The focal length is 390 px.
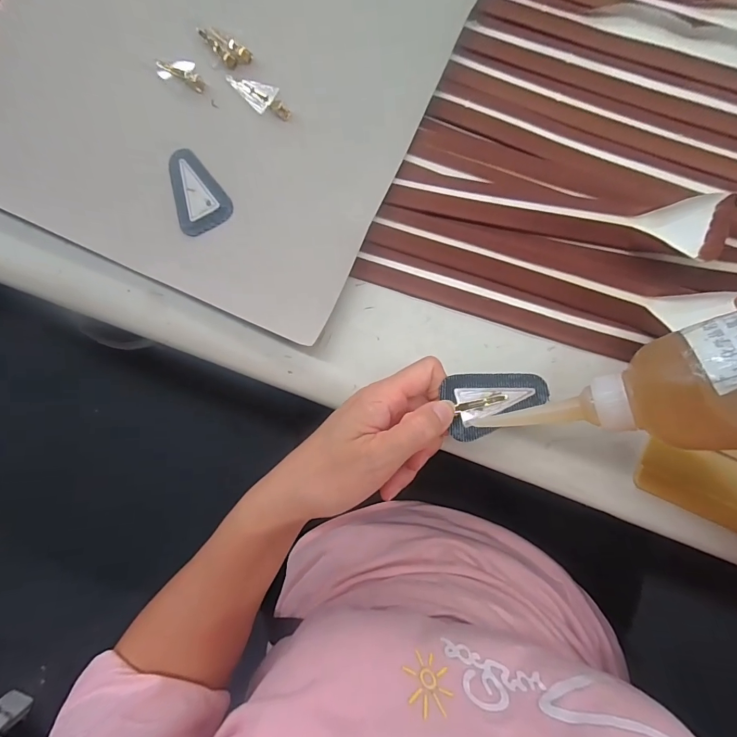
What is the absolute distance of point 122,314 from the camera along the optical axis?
31.0 cm

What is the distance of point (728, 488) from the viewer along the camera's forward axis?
26.3cm

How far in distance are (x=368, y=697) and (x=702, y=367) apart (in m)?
0.216

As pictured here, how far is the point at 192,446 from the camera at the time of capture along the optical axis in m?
1.542

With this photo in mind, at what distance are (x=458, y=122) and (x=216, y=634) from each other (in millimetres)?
398

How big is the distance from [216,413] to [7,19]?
1.393 meters

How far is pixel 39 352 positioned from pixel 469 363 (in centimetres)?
140.1

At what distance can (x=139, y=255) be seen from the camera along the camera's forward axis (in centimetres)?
30.6

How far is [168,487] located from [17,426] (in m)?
0.503

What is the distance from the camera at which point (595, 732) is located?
0.201 metres

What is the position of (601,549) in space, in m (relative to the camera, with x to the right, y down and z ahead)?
(0.257, 0.199, 0.435)

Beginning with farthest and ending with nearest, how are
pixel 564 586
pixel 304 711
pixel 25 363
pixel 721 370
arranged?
pixel 25 363, pixel 564 586, pixel 304 711, pixel 721 370

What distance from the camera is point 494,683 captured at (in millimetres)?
228

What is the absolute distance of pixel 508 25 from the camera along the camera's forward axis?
0.292 metres

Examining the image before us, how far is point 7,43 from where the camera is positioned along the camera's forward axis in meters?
0.332

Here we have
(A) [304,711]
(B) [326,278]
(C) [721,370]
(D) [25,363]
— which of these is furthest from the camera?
(D) [25,363]

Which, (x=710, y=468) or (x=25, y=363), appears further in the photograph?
(x=25, y=363)

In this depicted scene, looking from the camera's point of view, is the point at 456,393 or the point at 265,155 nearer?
the point at 456,393

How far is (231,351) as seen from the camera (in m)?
0.301

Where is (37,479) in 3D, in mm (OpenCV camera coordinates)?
(-984, 327, 1170)

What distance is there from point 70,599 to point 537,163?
156.9 centimetres

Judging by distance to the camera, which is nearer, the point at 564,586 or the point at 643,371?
the point at 643,371

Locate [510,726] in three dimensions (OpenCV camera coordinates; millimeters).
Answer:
(73, 184, 203)
